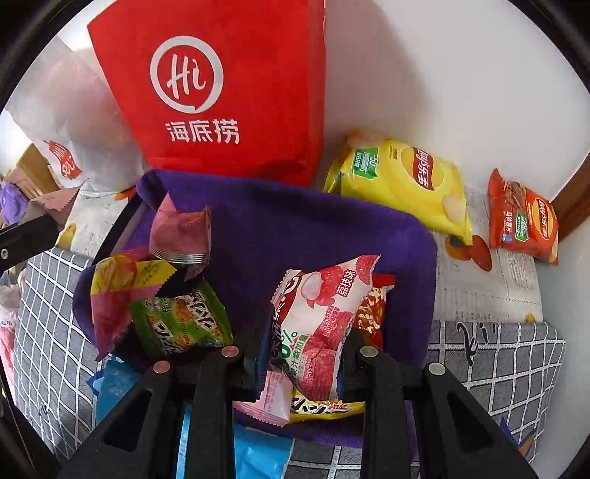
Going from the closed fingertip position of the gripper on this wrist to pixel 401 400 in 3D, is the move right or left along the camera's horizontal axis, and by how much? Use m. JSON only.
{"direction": "right", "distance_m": 0.029}

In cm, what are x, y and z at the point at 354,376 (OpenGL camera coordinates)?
(1.9, -4.4, -6.9)

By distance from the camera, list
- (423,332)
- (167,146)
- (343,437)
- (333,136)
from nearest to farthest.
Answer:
(343,437) < (423,332) < (167,146) < (333,136)

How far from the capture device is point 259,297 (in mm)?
196

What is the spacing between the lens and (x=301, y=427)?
0.394 ft

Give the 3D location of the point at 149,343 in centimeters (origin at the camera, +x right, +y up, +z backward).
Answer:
(-11.5, -7.1, -13.5)

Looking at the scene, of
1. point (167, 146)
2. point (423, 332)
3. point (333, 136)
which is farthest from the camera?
point (333, 136)

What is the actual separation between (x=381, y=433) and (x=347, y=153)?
0.809 feet

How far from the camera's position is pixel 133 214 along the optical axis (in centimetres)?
22.9

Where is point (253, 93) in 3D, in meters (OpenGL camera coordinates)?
(-0.036, 0.125, -0.146)

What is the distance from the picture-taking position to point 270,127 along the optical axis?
0.174m

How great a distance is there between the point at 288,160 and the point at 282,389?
0.625 feet

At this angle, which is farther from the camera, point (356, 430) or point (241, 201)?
point (241, 201)

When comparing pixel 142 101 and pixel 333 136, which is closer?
pixel 142 101

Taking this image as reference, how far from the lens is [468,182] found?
274 mm

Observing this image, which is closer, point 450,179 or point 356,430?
point 356,430

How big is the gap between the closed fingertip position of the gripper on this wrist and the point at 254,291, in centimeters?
8.1

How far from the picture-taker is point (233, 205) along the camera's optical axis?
0.786 ft

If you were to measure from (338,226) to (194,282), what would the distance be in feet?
0.474

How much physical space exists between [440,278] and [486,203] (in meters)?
0.190

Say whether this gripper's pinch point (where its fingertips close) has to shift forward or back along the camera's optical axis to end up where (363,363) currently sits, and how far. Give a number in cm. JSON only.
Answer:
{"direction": "back", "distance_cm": 5.7}

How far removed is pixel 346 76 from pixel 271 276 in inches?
9.38

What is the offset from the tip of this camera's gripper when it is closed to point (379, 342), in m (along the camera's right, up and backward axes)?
(0.061, -0.035, -0.030)

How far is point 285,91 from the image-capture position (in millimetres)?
140

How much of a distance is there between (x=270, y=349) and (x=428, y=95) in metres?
0.298

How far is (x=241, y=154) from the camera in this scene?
0.681ft

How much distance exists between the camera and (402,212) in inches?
8.04
